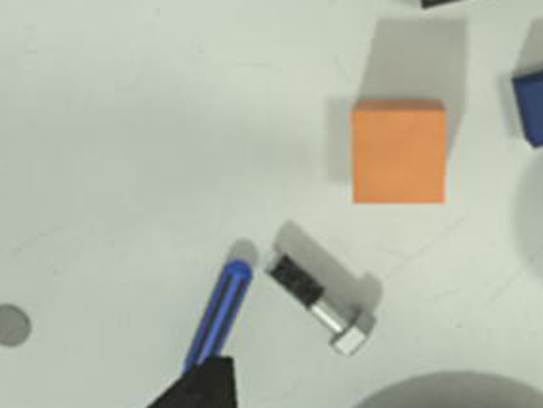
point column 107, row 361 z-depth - 43.6 centimetres
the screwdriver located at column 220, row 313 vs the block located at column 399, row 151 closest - the block
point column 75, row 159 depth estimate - 40.8 centimetres
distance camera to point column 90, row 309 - 42.9 centimetres
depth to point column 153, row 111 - 39.5 centimetres
